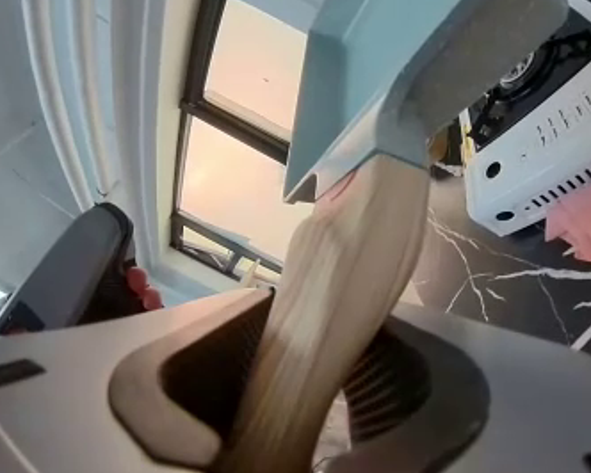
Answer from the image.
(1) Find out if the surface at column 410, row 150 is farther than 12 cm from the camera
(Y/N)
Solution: N
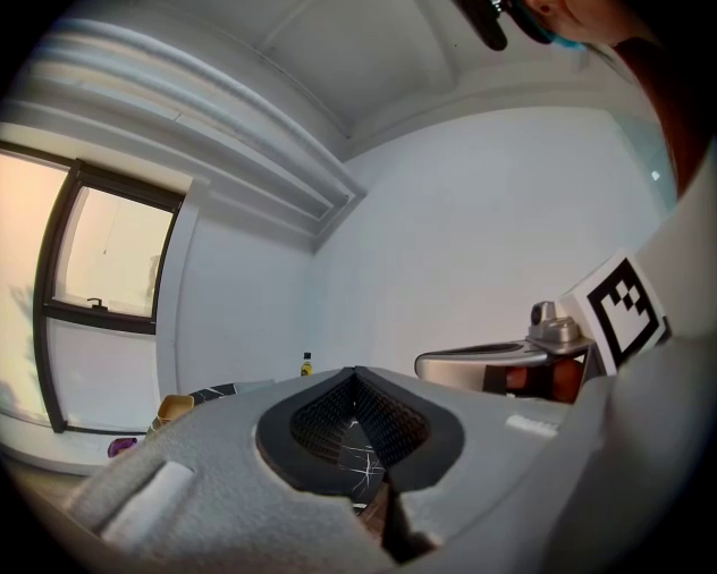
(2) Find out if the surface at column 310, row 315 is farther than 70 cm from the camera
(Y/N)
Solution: Y
